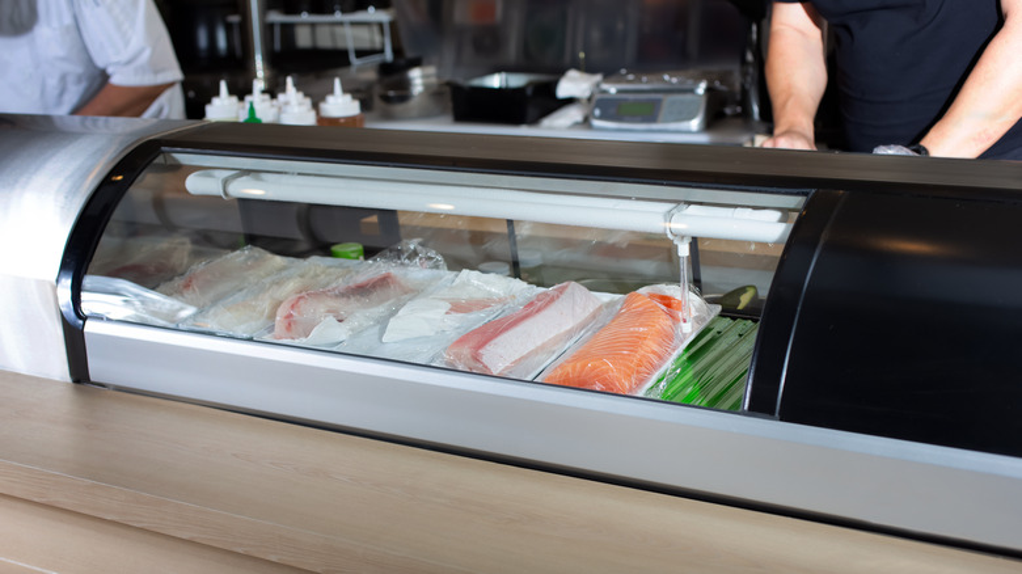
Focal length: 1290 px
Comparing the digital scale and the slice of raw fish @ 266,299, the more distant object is the digital scale.
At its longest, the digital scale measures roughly 0.32 metres.
